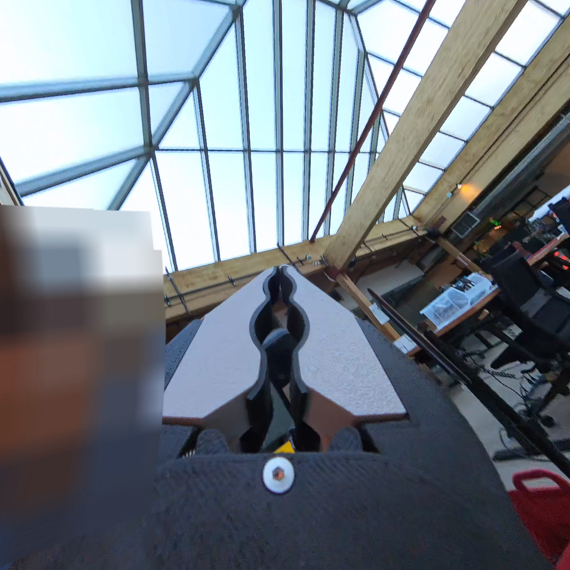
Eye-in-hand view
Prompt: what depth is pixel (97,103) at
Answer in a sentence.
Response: It's about 310 cm away.

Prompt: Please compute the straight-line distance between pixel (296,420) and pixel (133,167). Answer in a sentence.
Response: That's roughly 482 cm.

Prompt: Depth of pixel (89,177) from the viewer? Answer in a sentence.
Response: It's roughly 345 cm from the lens.

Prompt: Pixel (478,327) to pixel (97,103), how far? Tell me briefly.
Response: Straight line: 439 cm.

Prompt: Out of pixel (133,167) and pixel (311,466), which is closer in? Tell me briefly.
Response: Pixel (311,466), by the look of it.

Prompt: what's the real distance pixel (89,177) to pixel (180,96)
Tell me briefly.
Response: Around 181 cm.

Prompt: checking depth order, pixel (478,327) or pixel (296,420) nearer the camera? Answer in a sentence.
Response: The closer one is pixel (296,420).

